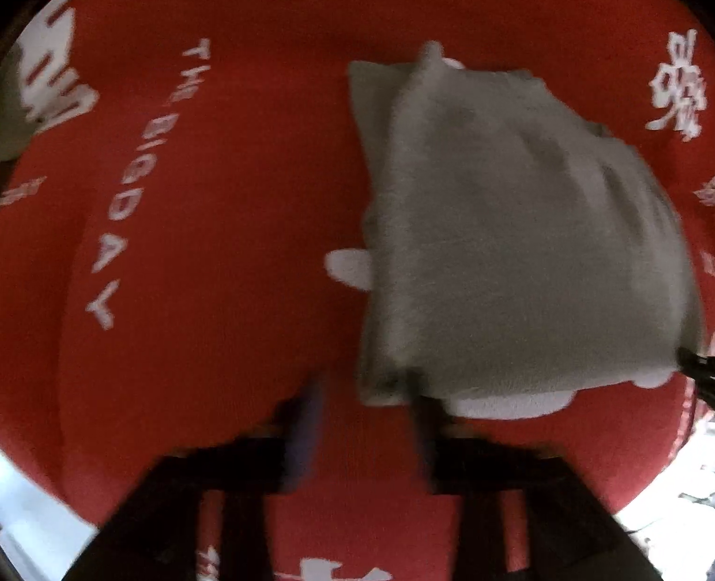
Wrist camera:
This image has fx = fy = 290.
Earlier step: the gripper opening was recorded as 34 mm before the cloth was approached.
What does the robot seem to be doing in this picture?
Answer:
It seems to be folding or handling a grey cloth.
Which is farther out, the surface at (156, 345) or the red cloth seen at (218, 191)?
Answer:
the red cloth seen at (218, 191)
Depth-wise, the surface at (138, 167) or the grey cloth seen at (515, 242): which comes first?
Answer:
the grey cloth seen at (515, 242)
What distance separates the surface at (255, 132) from the camera? Give it in centimetres. A rough figure will do.
Answer:
18 cm
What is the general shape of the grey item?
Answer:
It is roughly four-sided, with a straight left edge and a slanting upper right side.
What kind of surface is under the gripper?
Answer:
A red fabric surface with white printing
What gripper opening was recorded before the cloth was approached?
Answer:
34 mm
What's the camera's distance to the surface at (459, 83)? Give it in centimetres. A rough figure will do.
Answer:
19 cm
